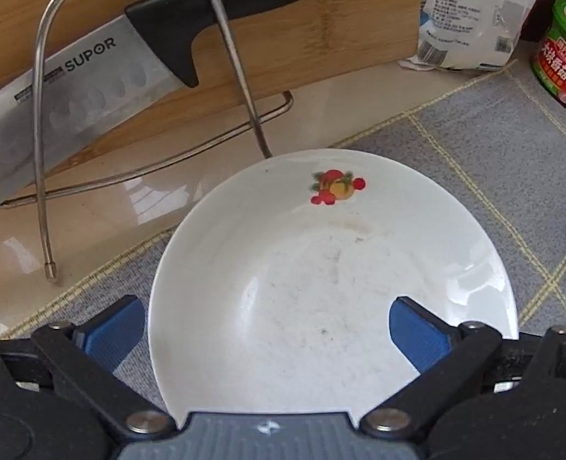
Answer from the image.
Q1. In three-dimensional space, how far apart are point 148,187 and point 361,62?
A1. 14.5 cm

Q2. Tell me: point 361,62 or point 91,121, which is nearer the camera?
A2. point 91,121

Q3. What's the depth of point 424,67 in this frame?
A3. 31.3 cm

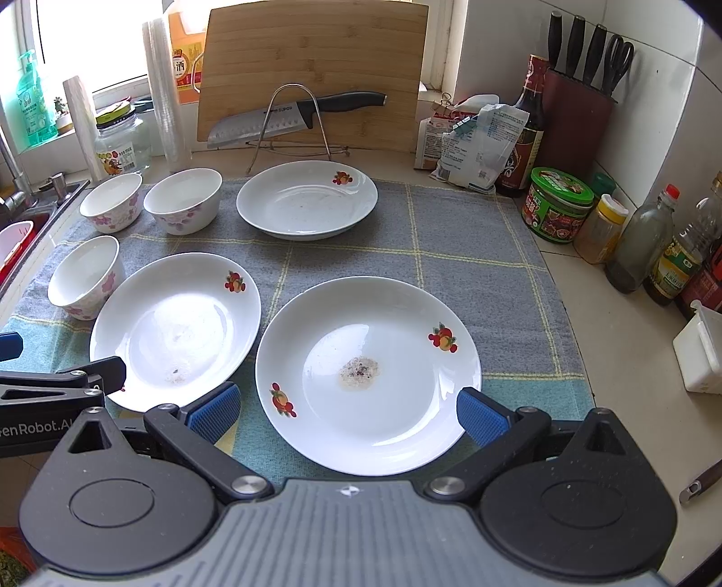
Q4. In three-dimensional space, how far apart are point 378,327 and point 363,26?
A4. 43.5 cm

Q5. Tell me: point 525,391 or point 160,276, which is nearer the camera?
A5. point 525,391

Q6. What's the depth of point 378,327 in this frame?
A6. 31.3 cm

